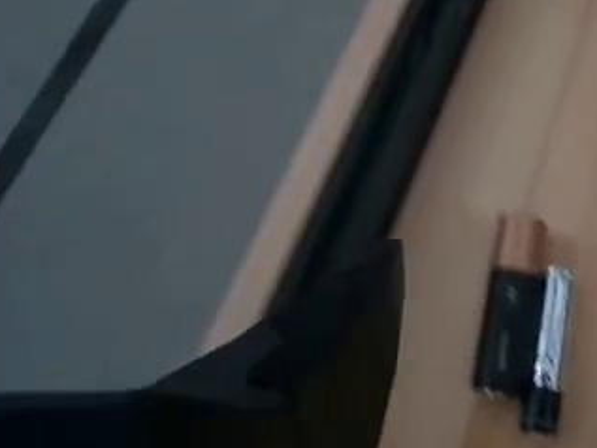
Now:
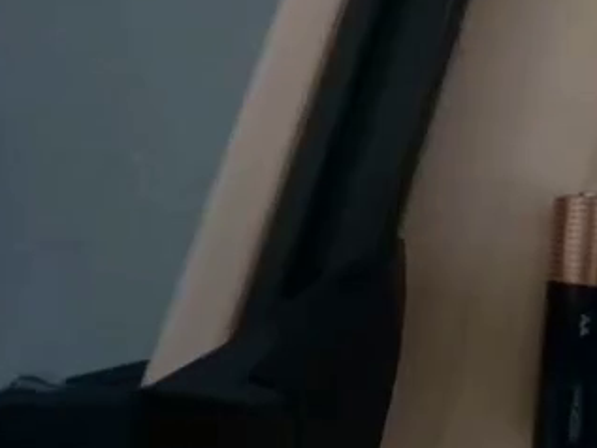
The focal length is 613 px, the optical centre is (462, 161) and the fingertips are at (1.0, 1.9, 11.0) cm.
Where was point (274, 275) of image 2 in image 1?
[298, 271]
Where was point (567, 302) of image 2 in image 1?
[501, 280]
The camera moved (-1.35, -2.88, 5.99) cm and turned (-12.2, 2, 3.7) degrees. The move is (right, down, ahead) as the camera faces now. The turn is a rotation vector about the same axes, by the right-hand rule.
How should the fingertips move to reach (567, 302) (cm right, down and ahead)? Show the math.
Match in image 1: (501, 280)
Lens distortion: small
Without the rotation = (501, 280) rotated by (12.2, -2, -3.7) degrees = (482, 146)
Shift in y = 146 − 302 = -156 px
Pixels from centre = 146 − 161 = -15 px
Depth = (focal length × move down − pixels from centre × move ahead) ÷ shift = (613 × (-2.88) − (-15) × 5.99) ÷ (-156) = (-1765.44 − (-89.85)) ÷ (-156) = -1675.59 ÷ (-156) = 10.7 cm
Right of the camera = (x − centre x) × depth ÷ focal length = (567 − 462) × 10.7 ÷ 613 = 1.8 cm
Down from the camera = (y − centre y) × depth ÷ focal length = (302 − 161) × 10.7 ÷ 613 = 2.5 cm
Offset = (right, down, depth) − fingertips = (1.8, 2.5, 10.7) − (1.0, 1.9, 11.0) = (0.8, 0.6, -0.3) cm
Would the fingertips close on that exact spot? yes
